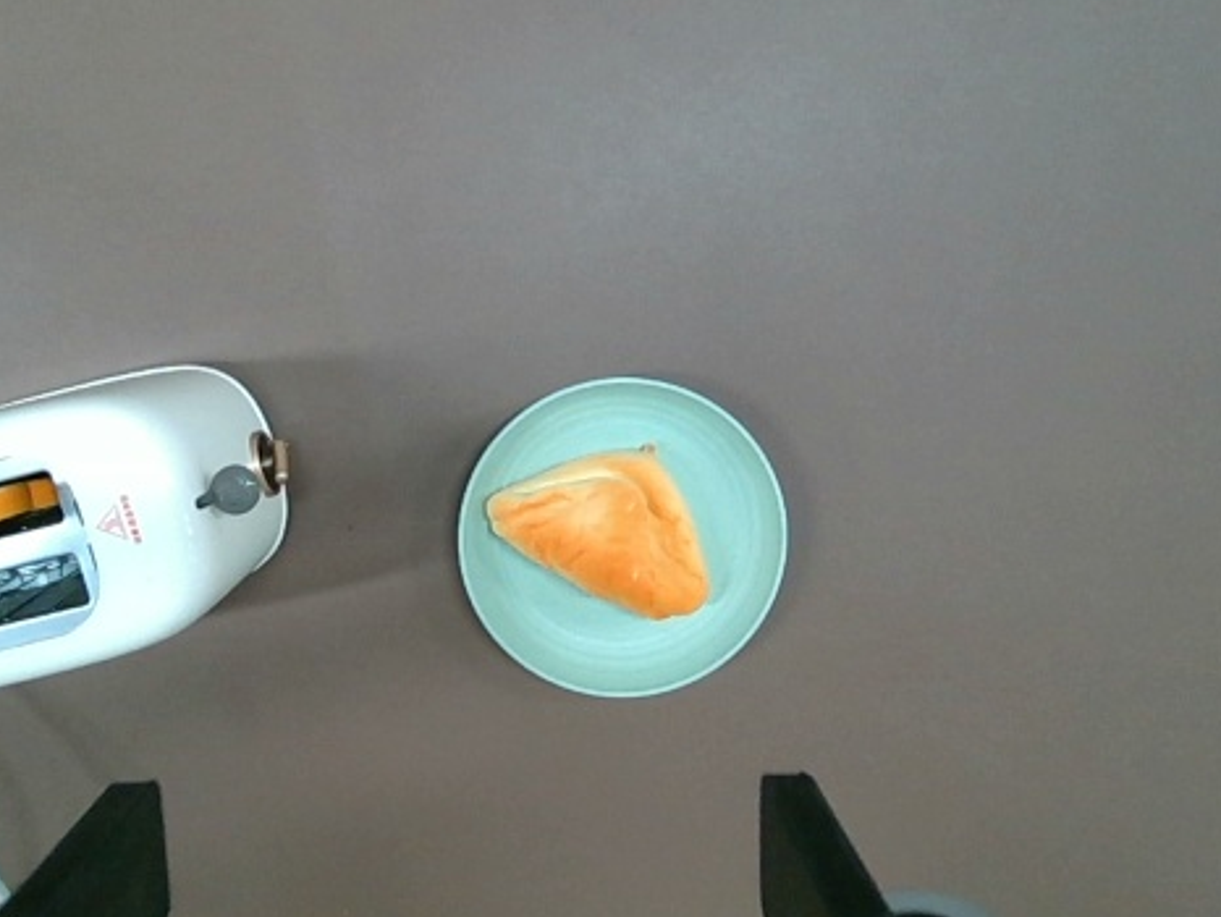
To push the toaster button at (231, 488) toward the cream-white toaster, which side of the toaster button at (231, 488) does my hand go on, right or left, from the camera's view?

right

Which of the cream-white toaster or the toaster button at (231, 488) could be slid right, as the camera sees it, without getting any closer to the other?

the toaster button

